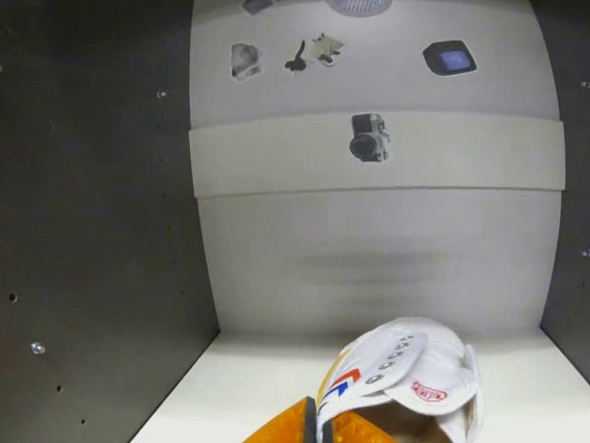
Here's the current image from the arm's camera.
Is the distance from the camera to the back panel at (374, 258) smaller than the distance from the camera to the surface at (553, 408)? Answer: no
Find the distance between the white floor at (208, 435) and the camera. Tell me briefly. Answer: The camera is 175 millimetres from the white floor at (208, 435).
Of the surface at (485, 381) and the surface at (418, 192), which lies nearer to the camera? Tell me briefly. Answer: The closer one is the surface at (485, 381).
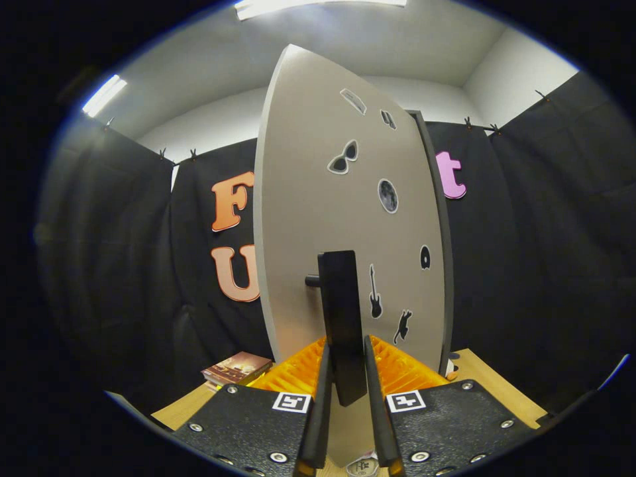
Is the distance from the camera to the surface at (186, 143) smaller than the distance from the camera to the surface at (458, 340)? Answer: no
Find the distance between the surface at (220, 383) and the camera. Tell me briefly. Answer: The camera is 490 millimetres from the surface at (220, 383).
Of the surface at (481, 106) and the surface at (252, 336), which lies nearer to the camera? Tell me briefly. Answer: The closer one is the surface at (252, 336).
